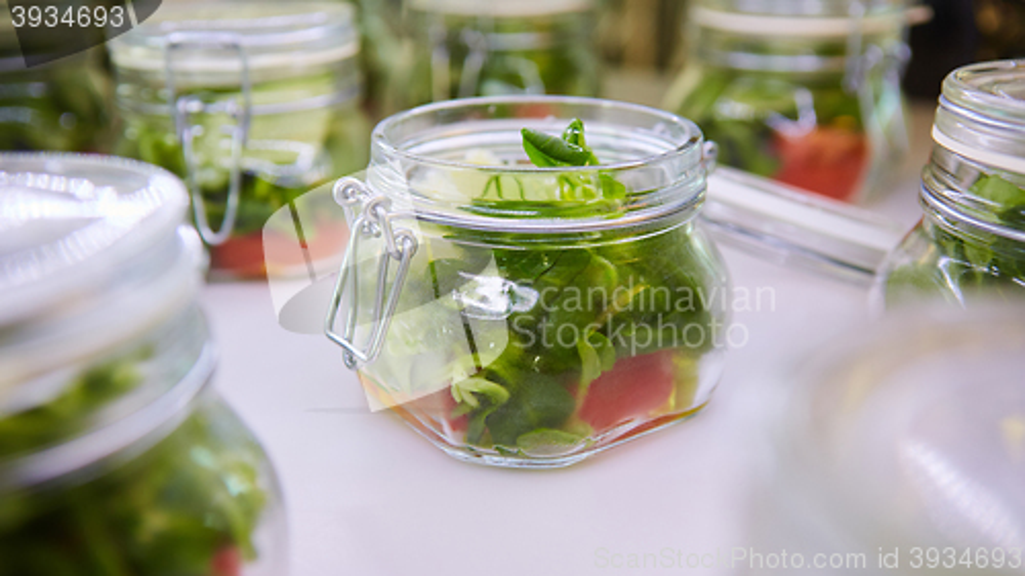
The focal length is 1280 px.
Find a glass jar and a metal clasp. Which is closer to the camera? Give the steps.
Glass jar: at (531, 277), depth ≈ 34.6 cm
Metal clasp: at (195, 130), depth ≈ 46.8 cm
Compare the depths: 34.6 < 46.8
Closer: glass jar
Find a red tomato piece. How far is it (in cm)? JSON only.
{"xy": [823, 160], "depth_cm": 52.9}
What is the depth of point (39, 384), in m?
0.256
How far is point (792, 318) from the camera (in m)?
0.464
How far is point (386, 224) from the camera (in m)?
0.353
